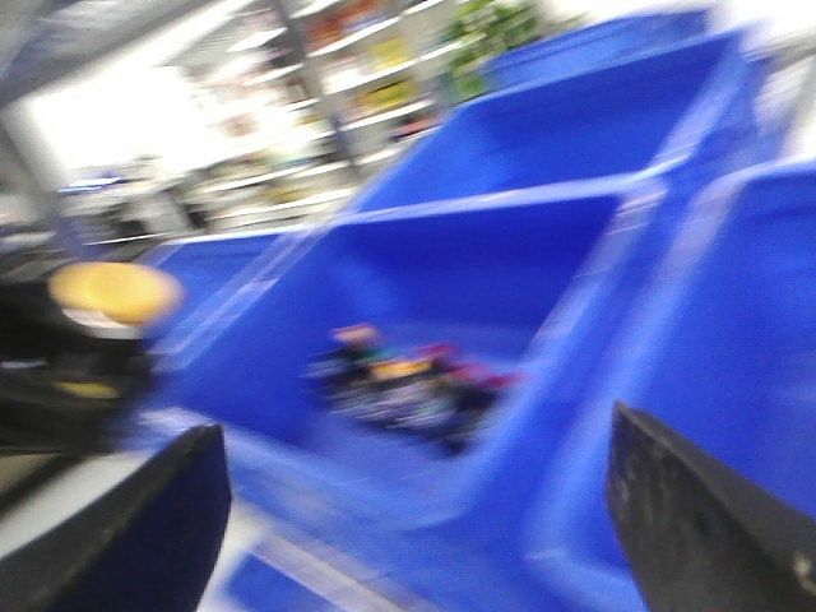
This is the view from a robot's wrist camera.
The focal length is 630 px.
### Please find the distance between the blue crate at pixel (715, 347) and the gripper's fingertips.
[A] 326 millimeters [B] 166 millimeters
[A] 326 millimeters

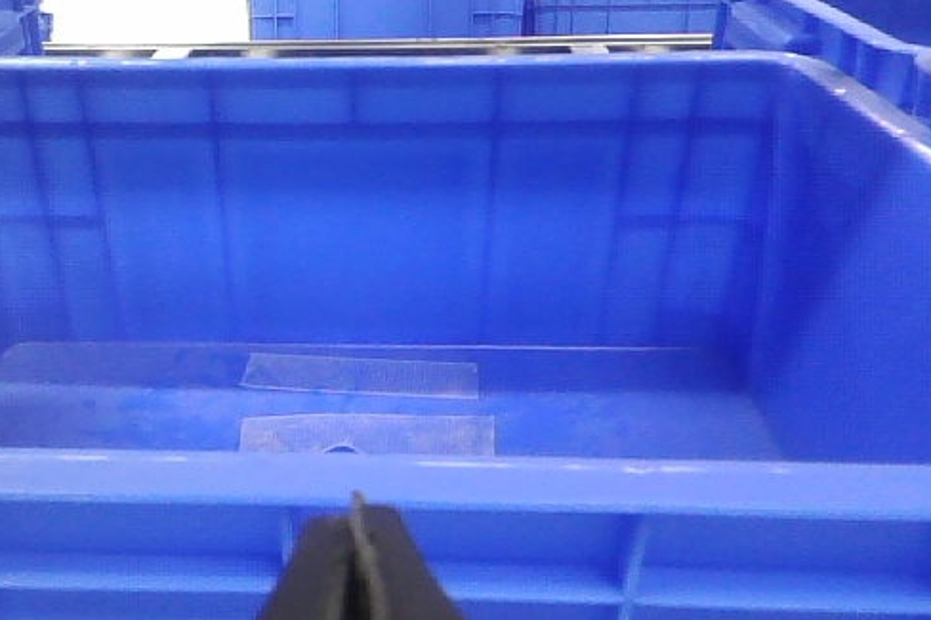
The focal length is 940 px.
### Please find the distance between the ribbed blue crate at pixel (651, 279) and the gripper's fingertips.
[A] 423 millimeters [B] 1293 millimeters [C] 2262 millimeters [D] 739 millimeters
[A] 423 millimeters

